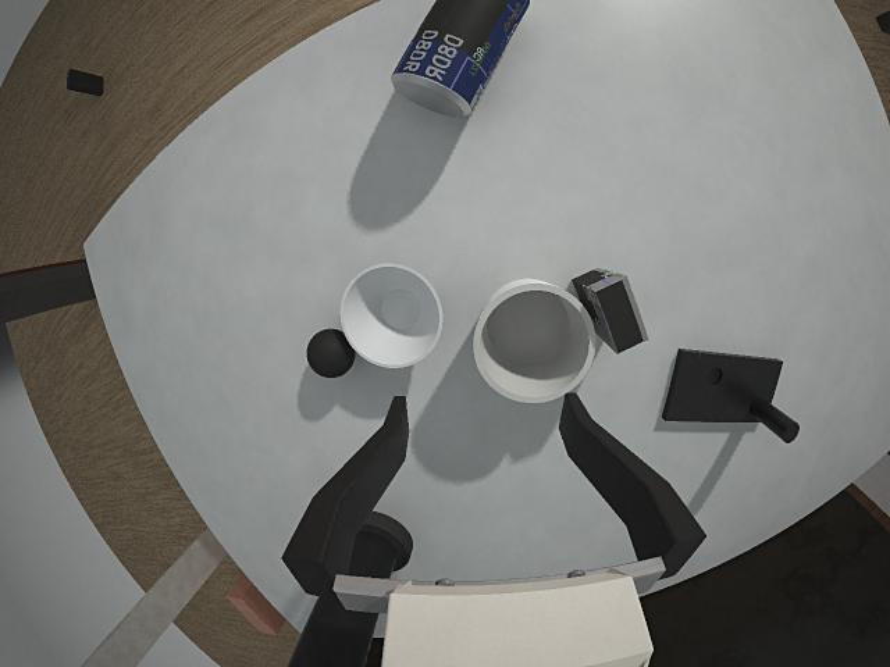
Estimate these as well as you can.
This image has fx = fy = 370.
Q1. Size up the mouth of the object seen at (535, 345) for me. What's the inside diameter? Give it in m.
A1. 0.074

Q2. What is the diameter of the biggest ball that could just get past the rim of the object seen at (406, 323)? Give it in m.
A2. 0.076

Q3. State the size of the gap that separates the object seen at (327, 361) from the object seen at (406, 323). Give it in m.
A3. 0.013

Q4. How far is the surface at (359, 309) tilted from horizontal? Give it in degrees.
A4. 57

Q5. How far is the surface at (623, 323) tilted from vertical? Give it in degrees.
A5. 90

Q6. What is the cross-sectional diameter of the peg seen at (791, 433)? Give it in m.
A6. 0.021

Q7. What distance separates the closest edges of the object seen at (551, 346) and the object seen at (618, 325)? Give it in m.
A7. 0.007

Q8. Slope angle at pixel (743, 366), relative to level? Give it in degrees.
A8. 1

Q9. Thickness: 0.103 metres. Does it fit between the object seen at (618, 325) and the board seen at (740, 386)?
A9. no

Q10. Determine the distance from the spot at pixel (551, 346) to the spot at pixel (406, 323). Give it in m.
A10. 0.122

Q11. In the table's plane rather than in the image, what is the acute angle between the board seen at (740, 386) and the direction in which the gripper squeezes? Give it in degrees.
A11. 5

